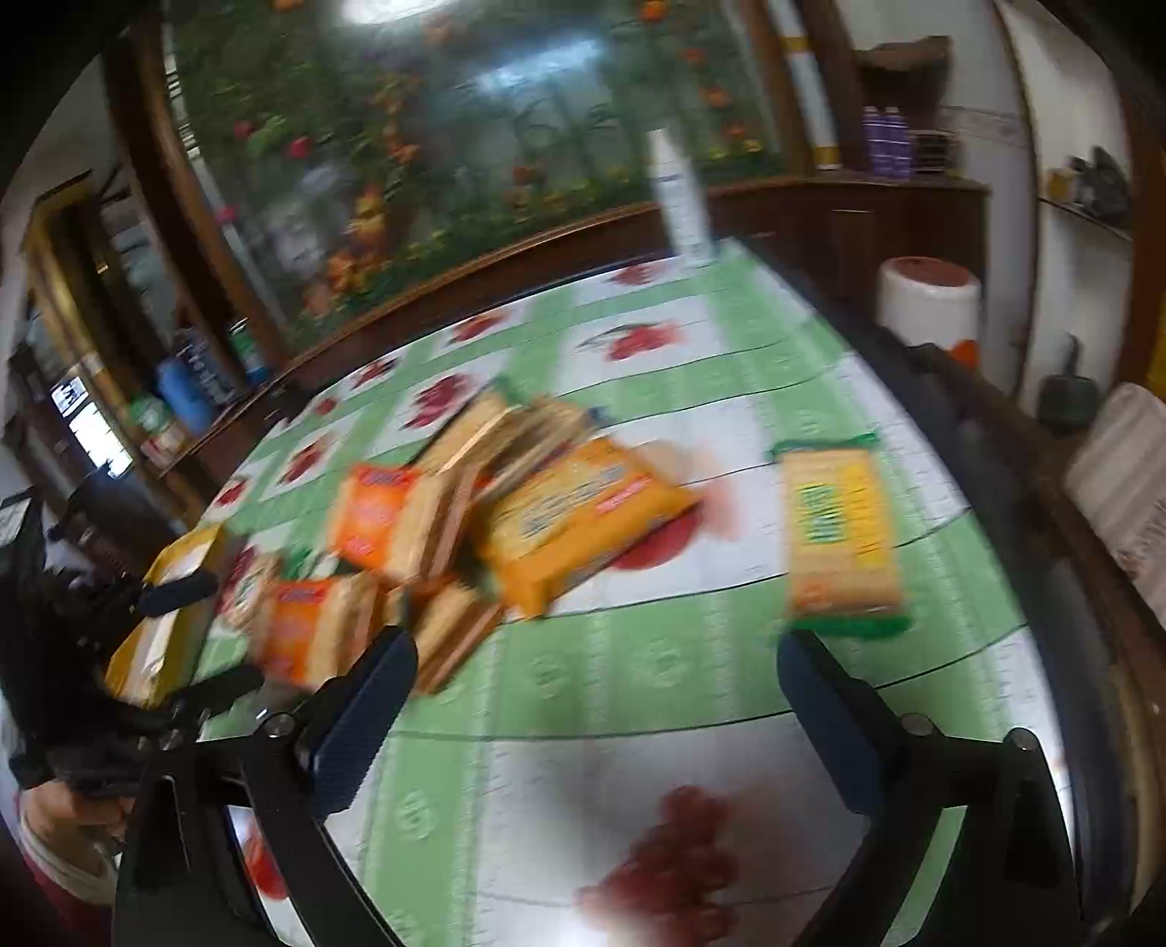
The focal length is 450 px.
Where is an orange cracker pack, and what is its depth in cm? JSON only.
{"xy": [584, 508], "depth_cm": 21.1}
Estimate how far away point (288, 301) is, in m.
1.164
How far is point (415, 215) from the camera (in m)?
1.031
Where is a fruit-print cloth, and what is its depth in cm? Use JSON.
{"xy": [511, 787], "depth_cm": 14.4}
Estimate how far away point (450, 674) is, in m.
0.188
